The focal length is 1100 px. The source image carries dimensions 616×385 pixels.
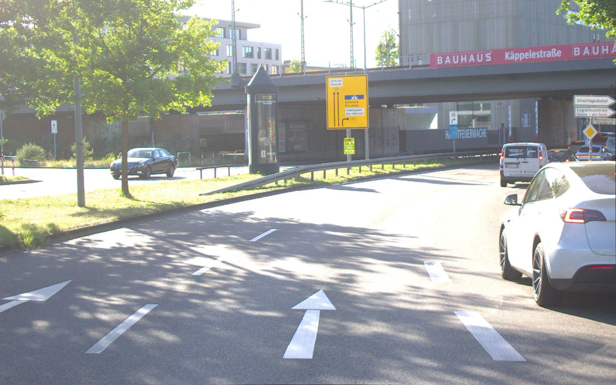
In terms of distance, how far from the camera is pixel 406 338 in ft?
33.1

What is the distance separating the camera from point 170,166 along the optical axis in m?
53.7

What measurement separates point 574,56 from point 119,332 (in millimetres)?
65922

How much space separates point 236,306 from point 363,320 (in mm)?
1690

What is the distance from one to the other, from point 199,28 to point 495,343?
26.0 metres

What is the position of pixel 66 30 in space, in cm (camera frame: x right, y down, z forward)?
(-574, -375, 2629)

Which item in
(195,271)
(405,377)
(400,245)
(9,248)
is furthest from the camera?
(400,245)

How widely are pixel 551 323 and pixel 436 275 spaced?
4670mm

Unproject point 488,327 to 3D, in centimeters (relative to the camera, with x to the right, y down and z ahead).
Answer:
(180, 136, 1084)

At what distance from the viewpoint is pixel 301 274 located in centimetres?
1563

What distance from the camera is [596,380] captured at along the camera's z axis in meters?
8.21

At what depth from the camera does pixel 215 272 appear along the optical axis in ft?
51.0

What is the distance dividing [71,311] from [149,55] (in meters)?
21.2

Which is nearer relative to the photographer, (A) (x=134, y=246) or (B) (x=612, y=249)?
(B) (x=612, y=249)

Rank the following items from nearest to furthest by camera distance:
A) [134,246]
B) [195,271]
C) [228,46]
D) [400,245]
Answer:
[195,271] → [134,246] → [400,245] → [228,46]

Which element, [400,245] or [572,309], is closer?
[572,309]

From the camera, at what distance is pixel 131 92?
3198cm

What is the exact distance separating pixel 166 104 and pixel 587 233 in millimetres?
22776

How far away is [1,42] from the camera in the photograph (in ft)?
67.0

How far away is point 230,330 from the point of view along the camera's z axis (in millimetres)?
10341

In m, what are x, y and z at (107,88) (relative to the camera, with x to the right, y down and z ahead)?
(-5.67, -2.85, 31.49)

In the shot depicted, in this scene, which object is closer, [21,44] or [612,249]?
[612,249]

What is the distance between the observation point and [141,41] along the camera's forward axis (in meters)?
33.6
